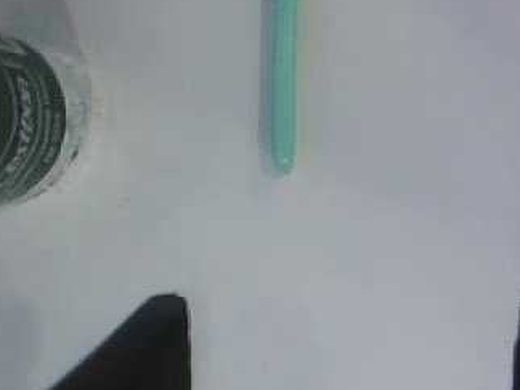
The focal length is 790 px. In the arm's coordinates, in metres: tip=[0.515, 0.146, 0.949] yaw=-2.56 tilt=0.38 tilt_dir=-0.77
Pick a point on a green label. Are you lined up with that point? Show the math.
Green label: at (20, 153)
Going straight down, the gripper lands at: (384, 231)
Gap right in the image ~ -0.109 m
Gap up in the image ~ 0.029 m
Image right, in the arm's axes = (cos(yaw), sin(yaw)) = (cos(-2.56), sin(-2.56)) = (-0.836, -0.549)
Image up, in the arm's axes = (-sin(yaw), cos(yaw)) = (0.549, -0.836)
Move = gap right * image right + gap up * image up = -0.109 * (-0.836, -0.549) + 0.029 * (0.549, -0.836) = (0.107, 0.036) m
Target = tip + move = (0.515, 0.146) + (0.107, 0.036) = (0.622, 0.182) m
Distance to move = sqrt(0.107**2 + 0.036**2) = 0.113 m
Lined up (within 0.02 m)? 0.113 >= 0.02, so no
